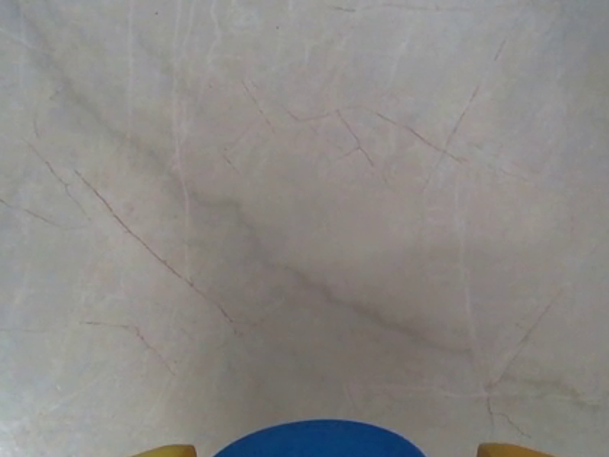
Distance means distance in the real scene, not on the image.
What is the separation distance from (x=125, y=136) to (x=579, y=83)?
0.095 meters

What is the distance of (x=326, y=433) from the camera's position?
7.7 cm

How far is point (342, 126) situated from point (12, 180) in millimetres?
65

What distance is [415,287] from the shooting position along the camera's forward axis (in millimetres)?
121

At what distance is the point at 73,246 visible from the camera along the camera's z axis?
113 mm

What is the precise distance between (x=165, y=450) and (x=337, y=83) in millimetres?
76

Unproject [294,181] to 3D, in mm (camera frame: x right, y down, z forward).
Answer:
(-2, -9, 117)

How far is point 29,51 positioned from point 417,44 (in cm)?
7.5

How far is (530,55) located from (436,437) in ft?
0.279

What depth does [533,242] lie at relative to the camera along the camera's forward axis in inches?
4.82

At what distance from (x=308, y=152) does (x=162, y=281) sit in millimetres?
39

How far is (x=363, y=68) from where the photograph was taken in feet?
0.383

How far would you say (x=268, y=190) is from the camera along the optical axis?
116 millimetres

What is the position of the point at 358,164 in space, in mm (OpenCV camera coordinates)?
(11, -13, 118)

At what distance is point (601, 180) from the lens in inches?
4.85

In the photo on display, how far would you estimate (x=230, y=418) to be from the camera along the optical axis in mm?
118

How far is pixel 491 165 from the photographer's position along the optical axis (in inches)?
4.74

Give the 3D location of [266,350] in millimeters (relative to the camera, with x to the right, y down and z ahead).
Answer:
(-8, 26, 118)
